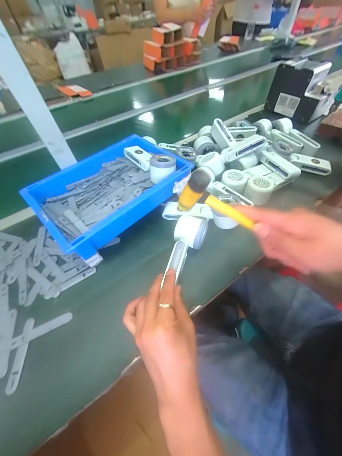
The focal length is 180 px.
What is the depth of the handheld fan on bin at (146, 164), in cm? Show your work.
Endpoints: (126, 147), (160, 181)
Actual size ≈ 11.4 cm
Size in the image = √((160 − 126)² + (181 − 147)²) = 48 px
Depth = focal length × actual size ÷ size in the image = 180 × 11.4 ÷ 48 = 42.8 cm
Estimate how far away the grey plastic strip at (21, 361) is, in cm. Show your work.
Endpoints: (31, 318), (9, 395)
Actual size ≈ 11.8 cm
Size in the image = √((31 − 9)² + (395 − 318)²) = 80 px
Depth = focal length × actual size ÷ size in the image = 180 × 11.8 ÷ 80 = 26.6 cm
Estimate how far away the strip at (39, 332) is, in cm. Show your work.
Endpoints: (0, 349), (71, 312)
Actual size ≈ 12.7 cm
Size in the image = √((71 − 0)² + (349 − 312)²) = 80 px
Depth = focal length × actual size ÷ size in the image = 180 × 12.7 ÷ 80 = 28.6 cm
